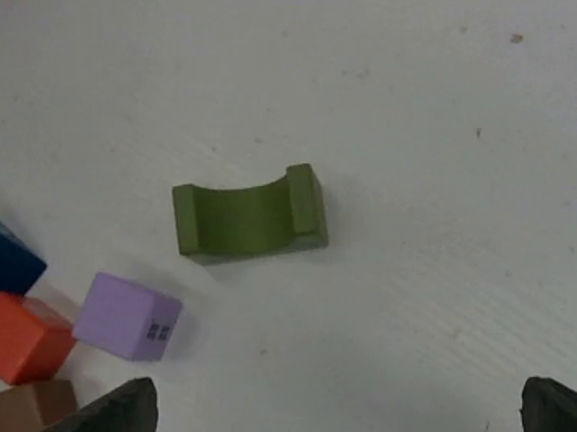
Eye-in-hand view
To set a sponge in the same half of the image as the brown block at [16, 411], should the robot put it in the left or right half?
left
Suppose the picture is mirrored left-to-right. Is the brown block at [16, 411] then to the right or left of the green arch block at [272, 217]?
right
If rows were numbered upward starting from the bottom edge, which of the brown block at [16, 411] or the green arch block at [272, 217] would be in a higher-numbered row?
the green arch block
